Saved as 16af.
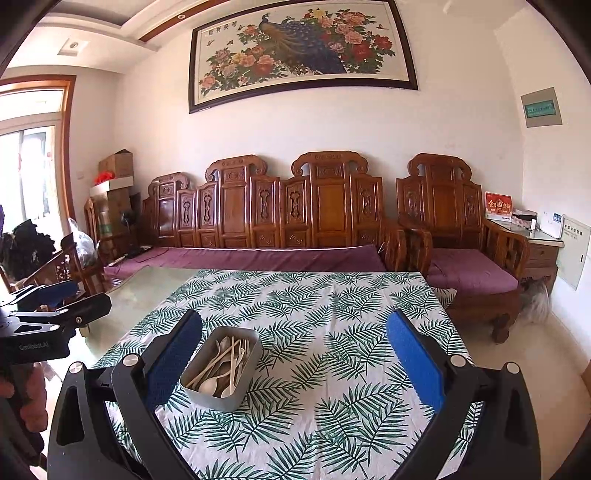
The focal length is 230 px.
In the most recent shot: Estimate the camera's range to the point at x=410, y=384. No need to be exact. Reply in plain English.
The camera is 0.4 m from the point at x=410, y=384.
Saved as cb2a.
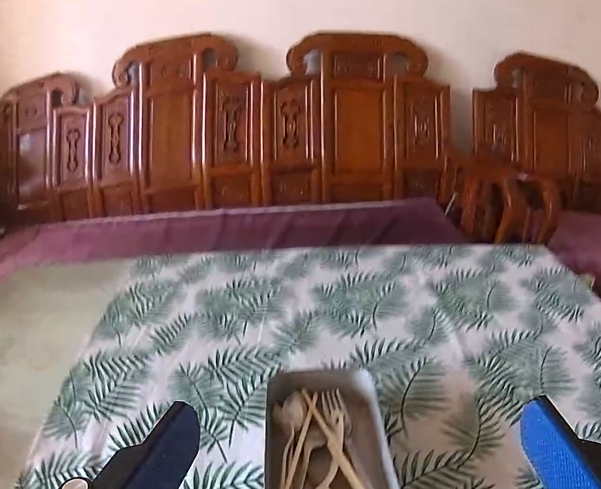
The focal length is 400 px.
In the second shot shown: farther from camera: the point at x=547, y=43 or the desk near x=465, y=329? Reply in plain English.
That would be the point at x=547, y=43.
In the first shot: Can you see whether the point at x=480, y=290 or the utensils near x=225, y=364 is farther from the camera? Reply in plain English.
The point at x=480, y=290 is farther.
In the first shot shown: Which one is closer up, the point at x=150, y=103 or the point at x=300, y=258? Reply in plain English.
That's the point at x=300, y=258.
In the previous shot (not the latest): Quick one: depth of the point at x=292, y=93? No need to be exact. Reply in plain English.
About 1.4 m.
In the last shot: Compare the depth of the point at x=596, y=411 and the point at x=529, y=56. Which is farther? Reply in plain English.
I'd go with the point at x=529, y=56.
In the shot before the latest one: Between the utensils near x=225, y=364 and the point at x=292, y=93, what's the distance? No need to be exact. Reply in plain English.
About 1.7 m.
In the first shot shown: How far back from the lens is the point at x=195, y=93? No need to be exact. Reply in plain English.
The depth is 1.5 m.
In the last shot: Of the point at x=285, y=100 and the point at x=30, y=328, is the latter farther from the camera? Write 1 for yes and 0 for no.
0
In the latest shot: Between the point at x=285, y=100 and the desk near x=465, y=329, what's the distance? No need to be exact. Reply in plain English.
They're about 1.1 m apart.
